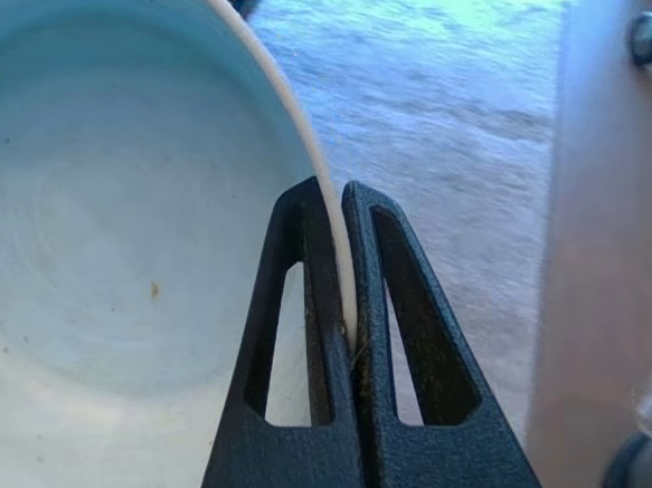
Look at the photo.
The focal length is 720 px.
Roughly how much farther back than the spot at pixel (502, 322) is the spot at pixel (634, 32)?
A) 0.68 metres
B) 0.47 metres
B
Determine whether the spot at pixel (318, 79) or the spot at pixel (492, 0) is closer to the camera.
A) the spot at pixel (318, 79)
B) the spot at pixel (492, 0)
A
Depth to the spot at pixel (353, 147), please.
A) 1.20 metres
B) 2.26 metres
A
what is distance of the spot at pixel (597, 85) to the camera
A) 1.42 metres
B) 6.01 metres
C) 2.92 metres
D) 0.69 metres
A
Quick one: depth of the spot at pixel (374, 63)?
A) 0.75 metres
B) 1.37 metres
B
